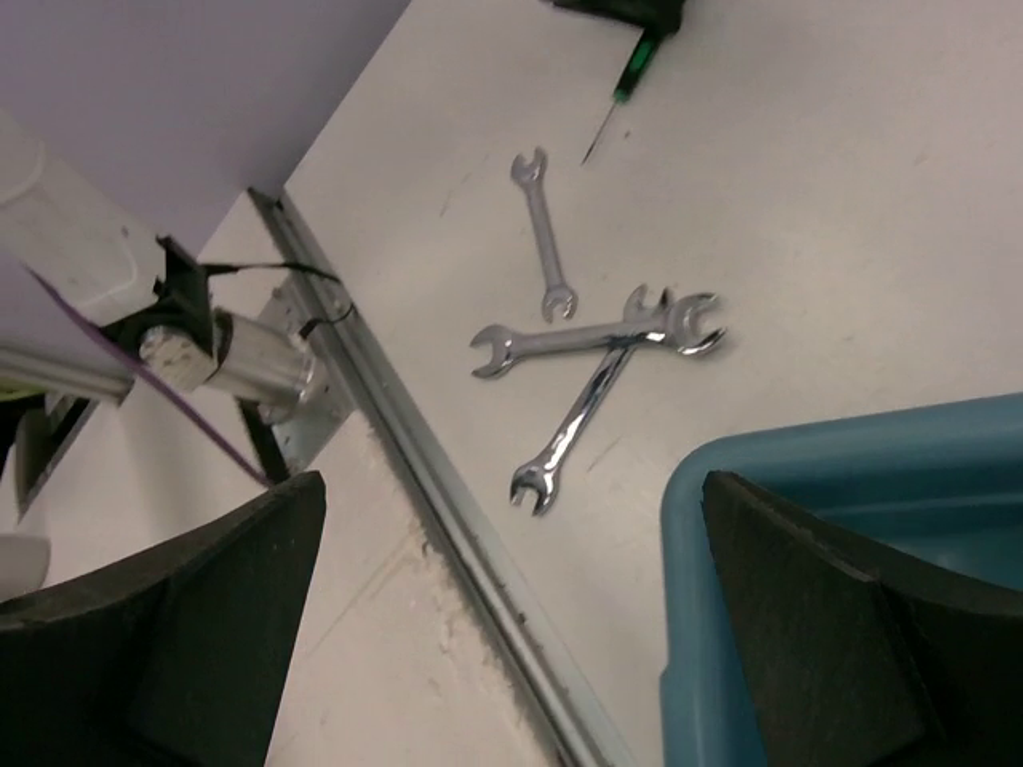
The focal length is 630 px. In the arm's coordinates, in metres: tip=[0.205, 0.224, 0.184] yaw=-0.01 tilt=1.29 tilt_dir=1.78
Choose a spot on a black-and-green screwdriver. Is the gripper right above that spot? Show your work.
Black-and-green screwdriver: at (651, 39)
Where the gripper would land: (690, 539)
Offset right in the image ≈ -0.018 m
Offset up in the image ≈ 0.345 m
Image right, in the arm's axes = (cos(yaw), sin(yaw)) = (cos(-0.01), sin(-0.01)) = (1.000, -0.010)
Image up, in the arm's axes = (-sin(yaw), cos(yaw)) = (0.010, 1.000)
Move = offset right × image right + offset up × image up = -0.018 × (1.000, -0.010) + 0.345 × (0.010, 1.000) = (-0.015, 0.345) m
Target = tip + move = (0.205, 0.224) + (-0.015, 0.345) = (0.190, 0.569) m
Length of the move = √((-0.015)² + 0.345²) = 0.345 m
Lined up (within 0.02 m)? 0.345 ≥ 0.02, so no
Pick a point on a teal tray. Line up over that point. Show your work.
Teal tray: at (924, 480)
Where the gripper would land: (690, 539)
Offset right in the image ≈ 0.077 m
Offset up in the image ≈ 0.014 m
Image right, in the arm's axes = (cos(yaw), sin(yaw)) = (cos(-0.01), sin(-0.01)) = (1.000, -0.010)
Image up, in the arm's axes = (-sin(yaw), cos(yaw)) = (0.010, 1.000)
Move = offset right × image right + offset up × image up = 0.077 × (1.000, -0.010) + 0.014 × (0.010, 1.000) = (0.077, 0.013) m
Target = tip + move = (0.205, 0.224) + (0.077, 0.013) = (0.282, 0.237) m
Length of the move = √(0.077² + 0.013²) = 0.078 m
Lined up before moving (within 0.02 m)? 0.078 ≥ 0.02, so no
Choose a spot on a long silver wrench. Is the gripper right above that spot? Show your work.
Long silver wrench: at (537, 475)
Where the gripper would land: (690, 539)
Offset right in the image ≈ -0.126 m
Offset up in the image ≈ 0.061 m
Image right, in the arm's axes = (cos(yaw), sin(yaw)) = (cos(-0.01), sin(-0.01)) = (1.000, -0.010)
Image up, in the arm's axes = (-sin(yaw), cos(yaw)) = (0.010, 1.000)
Move = offset right × image right + offset up × image up = -0.126 × (1.000, -0.010) + 0.061 × (0.010, 1.000) = (-0.125, 0.062) m
Target = tip + move = (0.205, 0.224) + (-0.125, 0.062) = (0.080, 0.286) m
Length of the move = √((-0.125)² + 0.062²) = 0.140 m
Lined up (within 0.02 m)? 0.140 ≥ 0.02, so no
